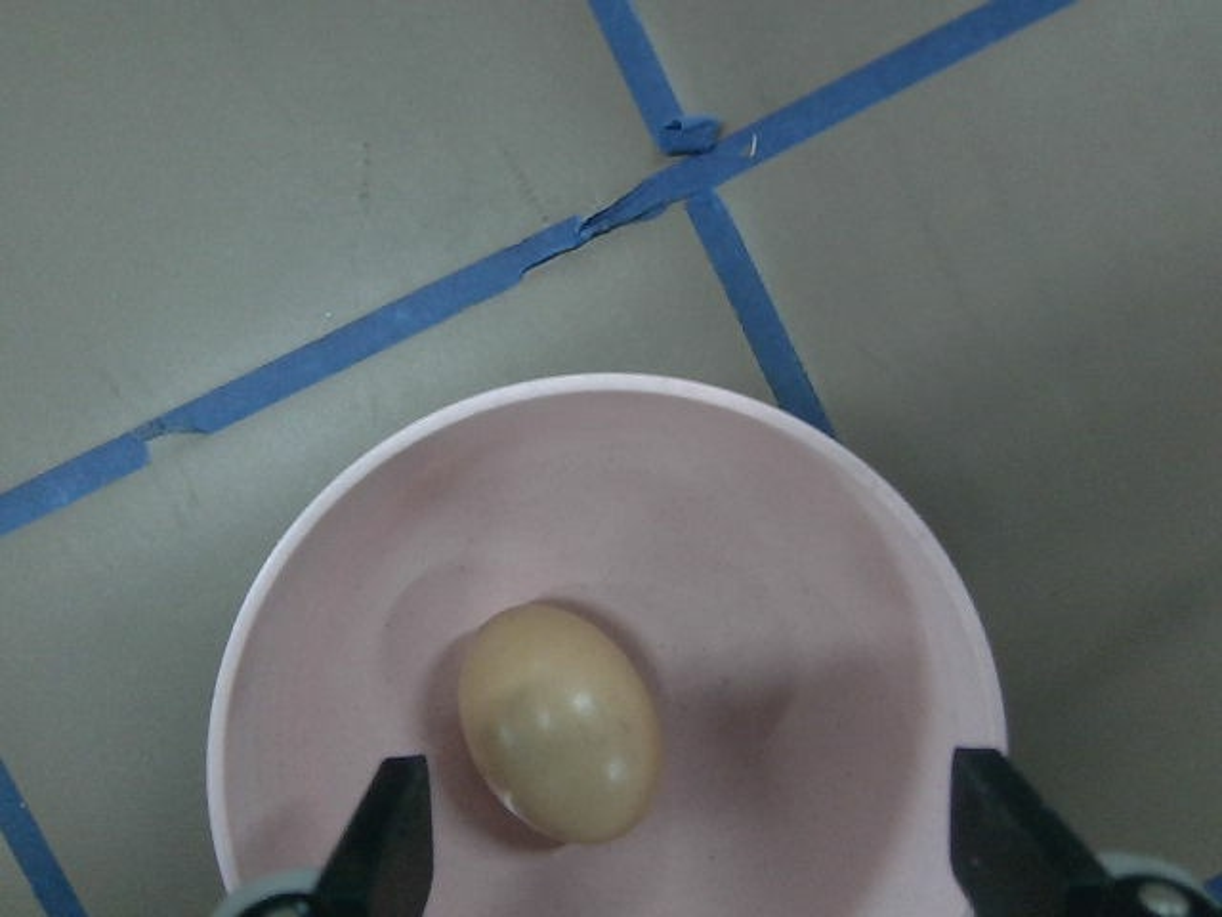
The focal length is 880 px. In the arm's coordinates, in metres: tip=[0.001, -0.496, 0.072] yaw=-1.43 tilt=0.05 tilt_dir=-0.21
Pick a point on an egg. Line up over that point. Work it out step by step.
Egg: pixel (562, 734)
Going straight down, the gripper lands at: (661, 670)
Error right in the picture ~ -0.024 m
Error up in the picture ~ -0.004 m
Picture right, in the arm's axes = (cos(yaw), sin(yaw)) = (cos(-1.43), sin(-1.43)) = (0.140, -0.990)
Picture up, in the arm's axes = (-sin(yaw), cos(yaw)) = (0.990, 0.140)
Move = error right * picture right + error up * picture up = -0.024 * (0.140, -0.990) + (-0.004) * (0.990, 0.140) = (-0.007, 0.023) m
New position = tip + move = (0.001, -0.496) + (-0.007, 0.023) = (-0.006, -0.473) m
Length of the move = sqrt((-0.007)**2 + 0.023**2) = 0.024 m
Lined up to begin with (within 0.02 m)? 0.024 >= 0.02, so no
